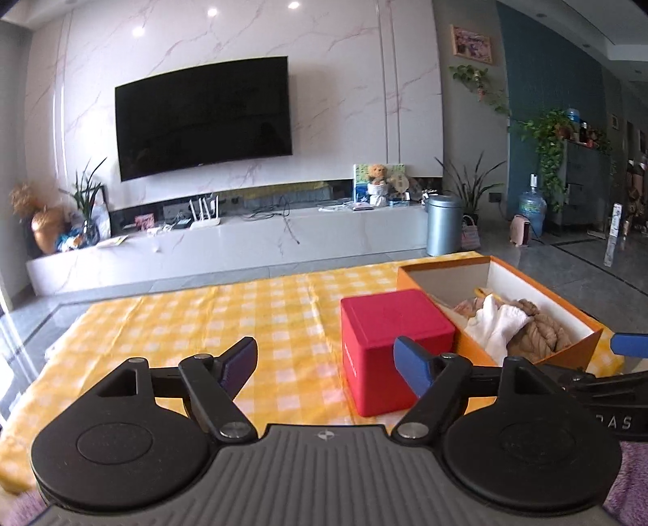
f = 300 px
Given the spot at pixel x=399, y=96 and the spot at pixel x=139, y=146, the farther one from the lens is the spot at pixel x=399, y=96.
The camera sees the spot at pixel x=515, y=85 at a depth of 1.9 m.
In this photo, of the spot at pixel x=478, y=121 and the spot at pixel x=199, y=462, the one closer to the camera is the spot at pixel x=199, y=462.
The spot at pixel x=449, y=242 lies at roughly 1.8 m from the camera.
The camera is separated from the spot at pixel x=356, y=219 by 1.9 m.
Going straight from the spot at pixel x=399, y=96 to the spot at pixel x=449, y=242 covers 1.1 m.
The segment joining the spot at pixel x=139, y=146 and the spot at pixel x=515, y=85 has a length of 3.0 m.
